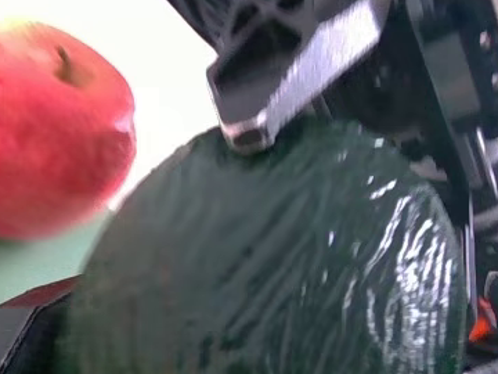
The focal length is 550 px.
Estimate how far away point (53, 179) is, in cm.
17.5
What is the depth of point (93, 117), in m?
0.179
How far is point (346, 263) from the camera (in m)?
0.067
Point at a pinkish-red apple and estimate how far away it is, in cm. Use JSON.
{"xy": [21, 132], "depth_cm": 16.6}
